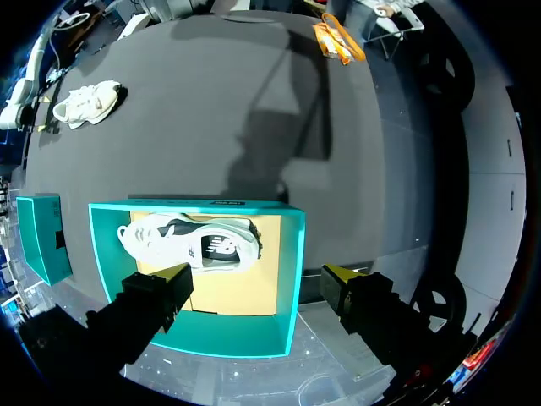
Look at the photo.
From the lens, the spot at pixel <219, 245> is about 32 centimeters away.
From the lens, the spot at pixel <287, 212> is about 23 centimeters away.
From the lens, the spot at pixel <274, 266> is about 38 centimeters away.
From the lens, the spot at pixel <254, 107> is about 35 centimeters away.
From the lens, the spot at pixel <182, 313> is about 35 centimeters away.
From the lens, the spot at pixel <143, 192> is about 34 centimeters away.
